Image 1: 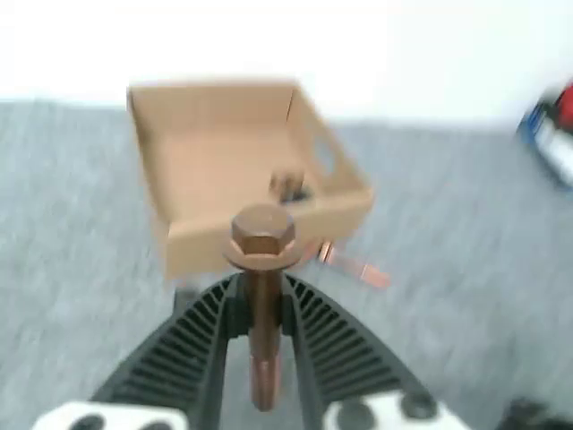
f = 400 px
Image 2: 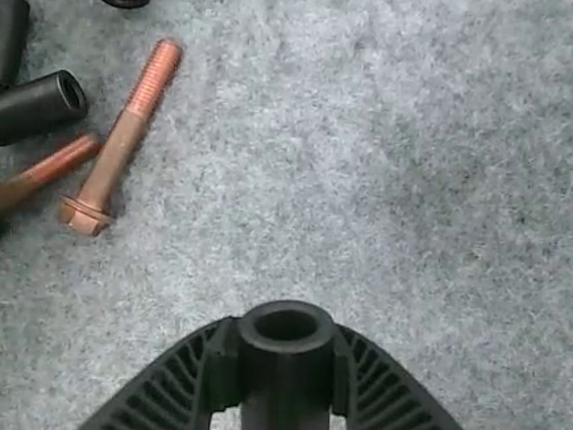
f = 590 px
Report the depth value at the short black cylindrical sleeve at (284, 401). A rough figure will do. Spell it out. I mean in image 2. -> twelve centimetres
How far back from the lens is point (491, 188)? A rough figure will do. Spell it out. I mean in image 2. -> twenty centimetres
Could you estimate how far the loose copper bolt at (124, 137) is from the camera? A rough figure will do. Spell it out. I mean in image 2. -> twenty-one centimetres
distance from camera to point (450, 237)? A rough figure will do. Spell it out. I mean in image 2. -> twenty centimetres
